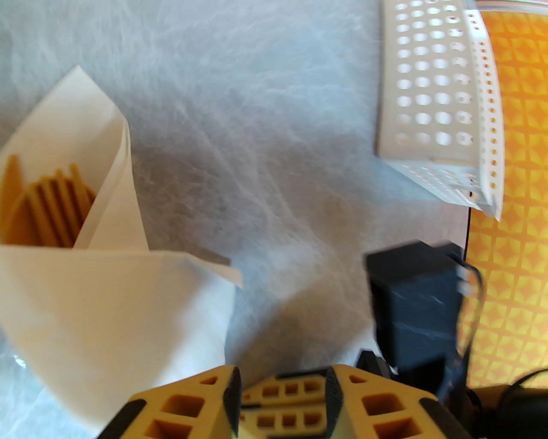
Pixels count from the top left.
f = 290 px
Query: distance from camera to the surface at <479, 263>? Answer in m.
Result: 0.497 m.
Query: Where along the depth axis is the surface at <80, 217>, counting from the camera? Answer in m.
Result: 0.079 m.
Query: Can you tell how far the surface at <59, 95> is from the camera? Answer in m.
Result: 0.070 m.
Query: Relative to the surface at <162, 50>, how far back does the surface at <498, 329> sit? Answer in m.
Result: 0.370 m.
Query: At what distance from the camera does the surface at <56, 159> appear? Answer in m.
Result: 0.074 m.
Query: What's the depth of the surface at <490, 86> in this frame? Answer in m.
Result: 0.259 m.
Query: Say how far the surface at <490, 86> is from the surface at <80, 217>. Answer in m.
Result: 0.440 m.
